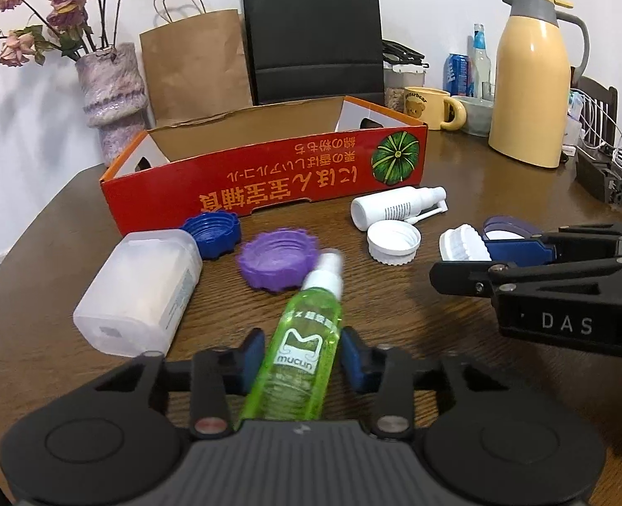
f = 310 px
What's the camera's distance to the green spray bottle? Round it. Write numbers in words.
thirteen centimetres

